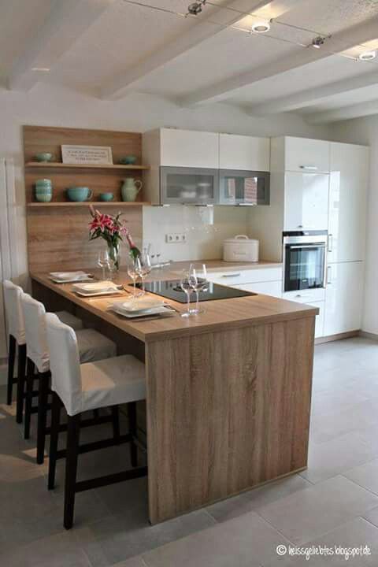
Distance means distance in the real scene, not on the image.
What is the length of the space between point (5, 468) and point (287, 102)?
3843mm

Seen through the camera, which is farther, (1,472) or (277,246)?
(277,246)

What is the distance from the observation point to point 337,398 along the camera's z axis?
3.79m

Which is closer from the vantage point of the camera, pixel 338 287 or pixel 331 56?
pixel 331 56

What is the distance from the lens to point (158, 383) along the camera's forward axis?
7.20ft

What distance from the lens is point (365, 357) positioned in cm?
482

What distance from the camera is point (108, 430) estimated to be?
3.24m

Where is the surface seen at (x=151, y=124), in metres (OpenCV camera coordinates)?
(-0.36, -1.51, 4.62)

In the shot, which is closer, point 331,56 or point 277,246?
point 331,56

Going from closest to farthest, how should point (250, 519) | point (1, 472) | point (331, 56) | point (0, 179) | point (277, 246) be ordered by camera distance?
point (250, 519)
point (1, 472)
point (331, 56)
point (0, 179)
point (277, 246)

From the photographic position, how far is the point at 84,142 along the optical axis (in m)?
4.31

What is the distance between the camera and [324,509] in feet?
7.77

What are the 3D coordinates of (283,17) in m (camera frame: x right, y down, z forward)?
(0.54, -1.51, 2.75)

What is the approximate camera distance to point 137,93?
4512mm

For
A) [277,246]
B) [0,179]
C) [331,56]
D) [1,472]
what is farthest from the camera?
[277,246]

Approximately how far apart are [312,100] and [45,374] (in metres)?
3.31

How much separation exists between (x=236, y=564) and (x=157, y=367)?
2.86 feet

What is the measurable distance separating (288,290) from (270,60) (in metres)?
2.24

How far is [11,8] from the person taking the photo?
8.59 feet

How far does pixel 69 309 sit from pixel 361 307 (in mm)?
3307

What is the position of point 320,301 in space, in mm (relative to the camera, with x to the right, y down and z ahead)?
(1416, 190, 5207)

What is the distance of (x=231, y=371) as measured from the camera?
2406mm

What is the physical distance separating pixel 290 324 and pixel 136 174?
2.60m
